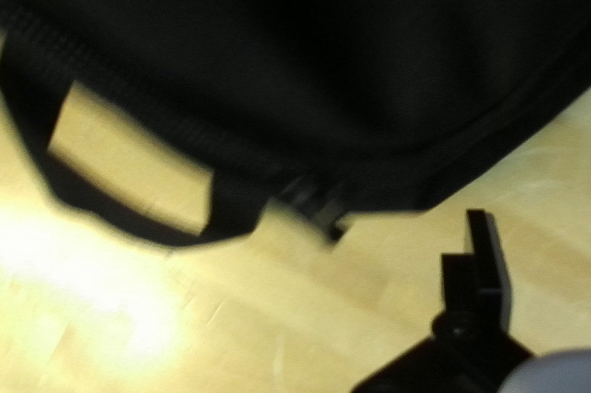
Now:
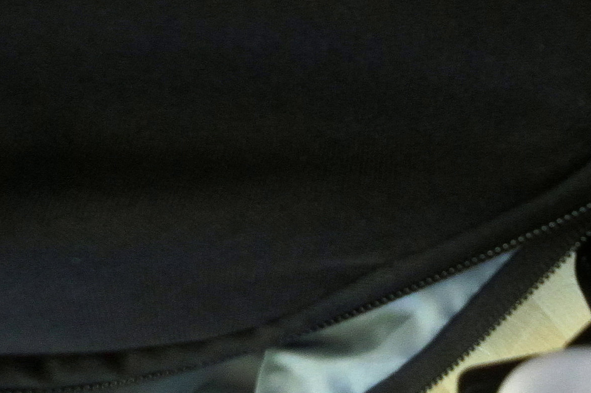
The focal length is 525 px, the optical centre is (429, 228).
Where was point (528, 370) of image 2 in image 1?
on the gripper
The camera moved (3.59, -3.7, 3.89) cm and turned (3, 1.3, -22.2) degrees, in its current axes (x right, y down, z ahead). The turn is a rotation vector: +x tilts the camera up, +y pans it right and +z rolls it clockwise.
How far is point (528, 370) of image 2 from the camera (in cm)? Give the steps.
Same point in image 1: it moves with the camera, so can't triangulate
Depth by eye: about 7.7 cm
